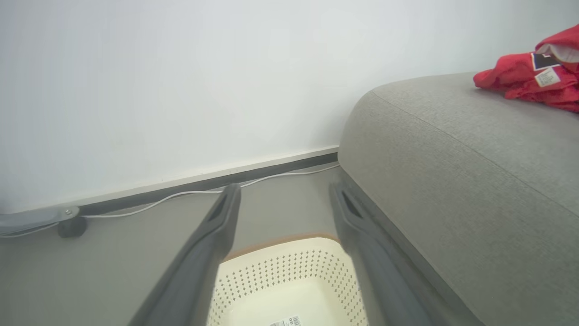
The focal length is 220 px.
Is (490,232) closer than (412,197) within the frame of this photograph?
Yes

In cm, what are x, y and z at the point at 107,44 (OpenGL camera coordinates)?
(-36.6, 25.5, -41.9)

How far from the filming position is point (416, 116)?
0.432 meters

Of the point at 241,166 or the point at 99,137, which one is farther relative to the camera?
the point at 241,166

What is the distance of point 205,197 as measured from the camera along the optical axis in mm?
709

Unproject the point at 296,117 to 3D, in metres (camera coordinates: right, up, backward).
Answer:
(0.017, 0.173, -0.693)

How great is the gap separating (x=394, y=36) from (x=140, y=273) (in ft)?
3.043

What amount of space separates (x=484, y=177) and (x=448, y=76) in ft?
1.160

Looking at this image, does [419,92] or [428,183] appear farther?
[419,92]

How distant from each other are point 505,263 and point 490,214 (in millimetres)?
70

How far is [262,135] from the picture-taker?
693 mm

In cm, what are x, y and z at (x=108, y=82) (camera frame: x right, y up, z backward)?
(-39.6, 19.4, -46.0)

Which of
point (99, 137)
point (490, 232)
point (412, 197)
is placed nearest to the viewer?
point (490, 232)

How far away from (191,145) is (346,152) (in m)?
0.442

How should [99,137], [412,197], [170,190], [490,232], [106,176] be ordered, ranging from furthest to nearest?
[170,190]
[106,176]
[99,137]
[412,197]
[490,232]

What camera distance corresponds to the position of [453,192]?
1.177ft

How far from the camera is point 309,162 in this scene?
2.726 ft

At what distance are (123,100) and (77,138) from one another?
0.153 meters

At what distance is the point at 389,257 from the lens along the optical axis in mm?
67

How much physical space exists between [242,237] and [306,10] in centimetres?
58.7

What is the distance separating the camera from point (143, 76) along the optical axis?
47.8cm

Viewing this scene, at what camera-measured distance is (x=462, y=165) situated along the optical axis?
347 mm

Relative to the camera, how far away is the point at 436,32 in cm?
66.7
